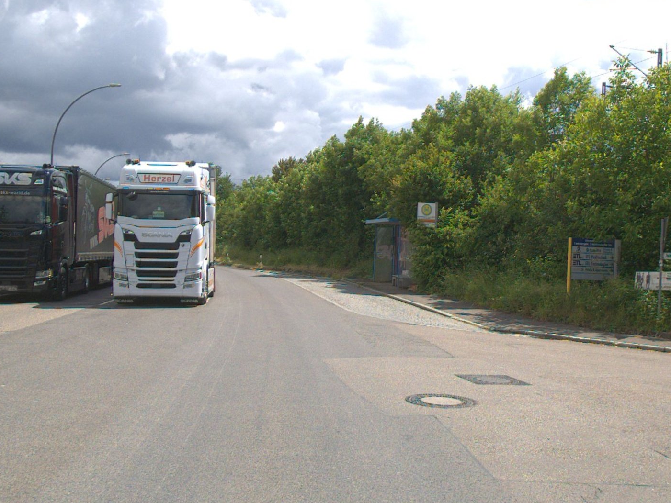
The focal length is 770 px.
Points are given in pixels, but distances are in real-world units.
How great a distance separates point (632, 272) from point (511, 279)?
4575mm

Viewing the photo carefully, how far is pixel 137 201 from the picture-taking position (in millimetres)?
22949

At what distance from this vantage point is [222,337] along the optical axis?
46.7 feet

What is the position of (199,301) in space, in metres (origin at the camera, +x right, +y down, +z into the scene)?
(-3.78, 1.32, 21.67)

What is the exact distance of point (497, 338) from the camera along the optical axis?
629 inches

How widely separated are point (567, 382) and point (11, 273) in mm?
17063

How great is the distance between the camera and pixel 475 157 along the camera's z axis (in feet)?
105

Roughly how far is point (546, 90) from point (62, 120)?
28.4m

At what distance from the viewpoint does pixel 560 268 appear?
22.1 meters

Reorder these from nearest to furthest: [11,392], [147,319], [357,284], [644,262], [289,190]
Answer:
[11,392] < [147,319] < [644,262] < [357,284] < [289,190]

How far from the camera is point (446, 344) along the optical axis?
13899mm

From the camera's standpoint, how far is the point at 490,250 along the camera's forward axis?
27.6m

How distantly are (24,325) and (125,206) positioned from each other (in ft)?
24.3

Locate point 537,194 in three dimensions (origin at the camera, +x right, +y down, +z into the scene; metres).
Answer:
(6.52, -1.76, 24.73)

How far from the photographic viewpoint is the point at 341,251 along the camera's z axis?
49.4m

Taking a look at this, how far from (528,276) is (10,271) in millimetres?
15435

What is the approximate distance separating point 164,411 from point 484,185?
25.0 metres

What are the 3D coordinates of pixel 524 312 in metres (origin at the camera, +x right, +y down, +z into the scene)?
(5.28, 1.63, 21.43)

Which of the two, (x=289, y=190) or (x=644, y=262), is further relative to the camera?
(x=289, y=190)

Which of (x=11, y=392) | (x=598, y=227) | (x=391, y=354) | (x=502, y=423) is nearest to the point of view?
(x=502, y=423)

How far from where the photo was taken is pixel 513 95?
35.1 meters

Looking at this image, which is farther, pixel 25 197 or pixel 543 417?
pixel 25 197

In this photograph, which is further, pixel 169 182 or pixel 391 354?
pixel 169 182
